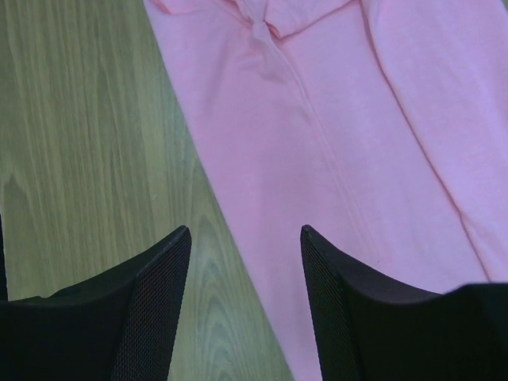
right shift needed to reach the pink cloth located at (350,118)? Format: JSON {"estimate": true}
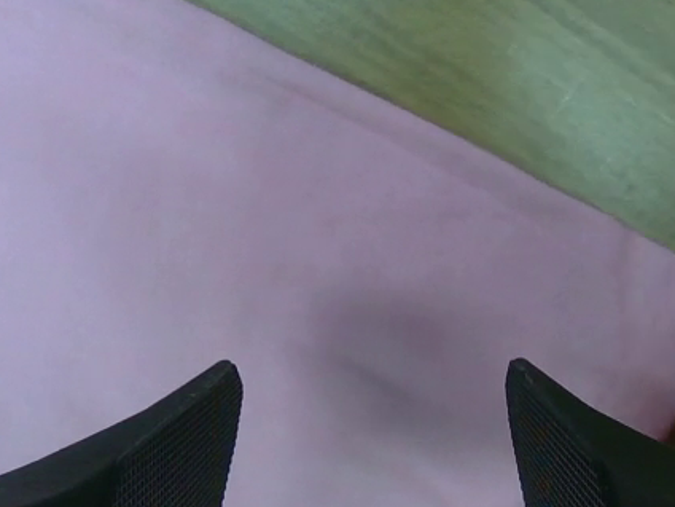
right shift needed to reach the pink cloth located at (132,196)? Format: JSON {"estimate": false}
